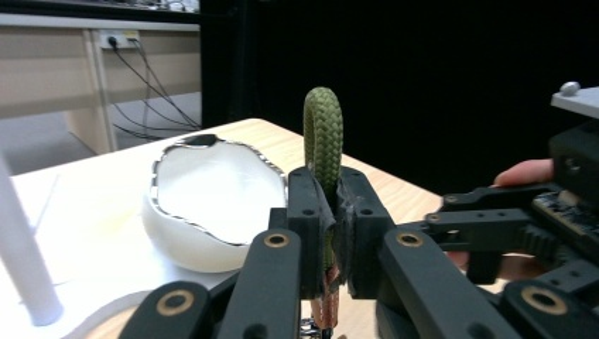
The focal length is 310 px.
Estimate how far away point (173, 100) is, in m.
1.712
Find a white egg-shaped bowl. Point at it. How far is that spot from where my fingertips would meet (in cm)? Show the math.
Where the fingertips would meet: at (325, 189), depth ≈ 11.4 cm
White egg-shaped bowl: at (215, 191), depth ≈ 33.5 cm
Forward = object depth − fingertip depth = 33.5 − 11.4 = 22.1 cm
Right of the fingertips ≈ -10.1 cm
Down from the fingertips ≈ 1.6 cm
Straight-line distance = √(forward² + right² + down²) = √(22.1² + (-10.1)² + 1.6²) = 24.4 cm
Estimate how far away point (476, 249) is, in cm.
17.0
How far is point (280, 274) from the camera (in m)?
0.060
